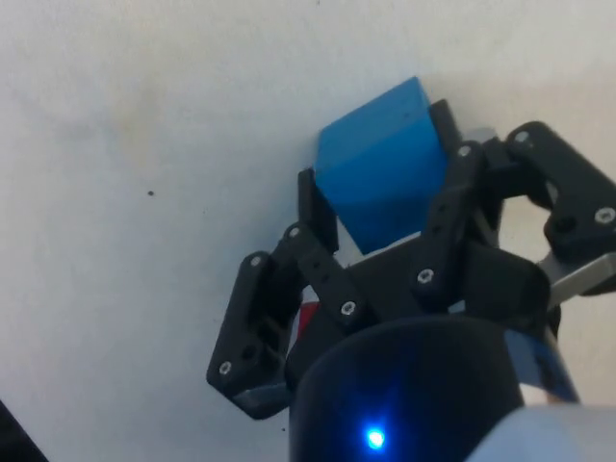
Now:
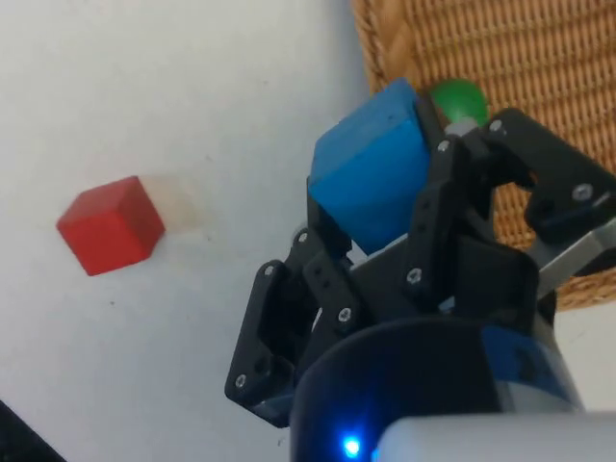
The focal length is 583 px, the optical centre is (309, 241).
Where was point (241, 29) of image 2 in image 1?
out of view
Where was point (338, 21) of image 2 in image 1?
out of view
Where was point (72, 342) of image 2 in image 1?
out of view
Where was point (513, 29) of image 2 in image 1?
out of view
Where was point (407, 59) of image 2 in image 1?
out of view
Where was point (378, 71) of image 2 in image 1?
out of view
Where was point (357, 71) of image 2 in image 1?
out of view
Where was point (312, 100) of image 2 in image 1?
out of view
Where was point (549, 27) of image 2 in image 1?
out of view
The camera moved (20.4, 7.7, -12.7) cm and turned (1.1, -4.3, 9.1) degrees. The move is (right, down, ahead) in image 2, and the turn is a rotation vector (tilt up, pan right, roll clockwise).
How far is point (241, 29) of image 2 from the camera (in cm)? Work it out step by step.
In image 1: out of view, so can't triangulate
Estimated depth ≈ 38.5 cm
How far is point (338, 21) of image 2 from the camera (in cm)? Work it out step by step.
In image 1: out of view, so can't triangulate
Estimated depth ≈ 38.0 cm
